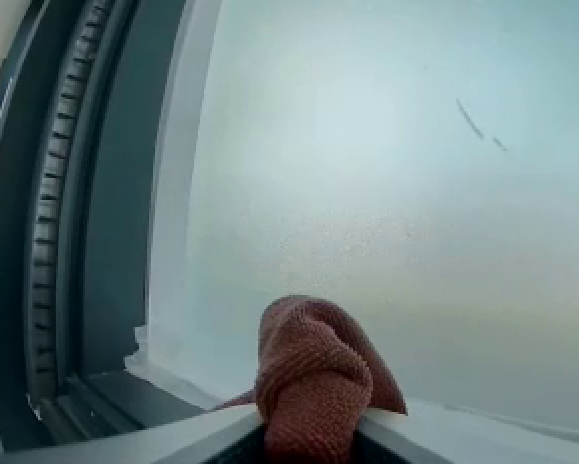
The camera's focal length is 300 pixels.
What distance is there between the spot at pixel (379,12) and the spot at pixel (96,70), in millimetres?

About 199 millimetres.

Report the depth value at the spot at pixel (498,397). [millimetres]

About 92 millimetres.

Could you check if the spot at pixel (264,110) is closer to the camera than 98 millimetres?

Nope.

